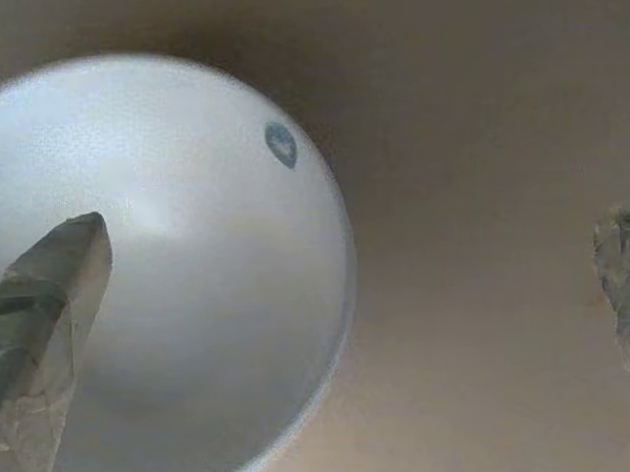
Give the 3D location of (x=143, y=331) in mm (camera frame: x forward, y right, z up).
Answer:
(210, -54, -30)

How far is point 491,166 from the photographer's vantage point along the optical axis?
0.245 metres

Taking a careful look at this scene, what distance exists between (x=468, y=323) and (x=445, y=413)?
0.102 feet

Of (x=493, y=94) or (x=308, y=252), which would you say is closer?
(x=308, y=252)

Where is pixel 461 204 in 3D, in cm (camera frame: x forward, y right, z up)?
(23.9, 5.1, 1.1)

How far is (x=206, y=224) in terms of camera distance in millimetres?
201

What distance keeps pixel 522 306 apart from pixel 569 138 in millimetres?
69

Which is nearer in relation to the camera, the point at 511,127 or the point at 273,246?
the point at 273,246

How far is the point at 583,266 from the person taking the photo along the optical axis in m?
0.228

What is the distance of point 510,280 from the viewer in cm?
22.6

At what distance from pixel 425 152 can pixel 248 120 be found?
0.282 ft

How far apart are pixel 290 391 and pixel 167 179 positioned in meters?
0.075

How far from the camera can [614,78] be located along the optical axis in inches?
10.10

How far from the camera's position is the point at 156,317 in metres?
0.210

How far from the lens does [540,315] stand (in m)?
0.221

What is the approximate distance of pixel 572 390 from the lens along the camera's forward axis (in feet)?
0.690
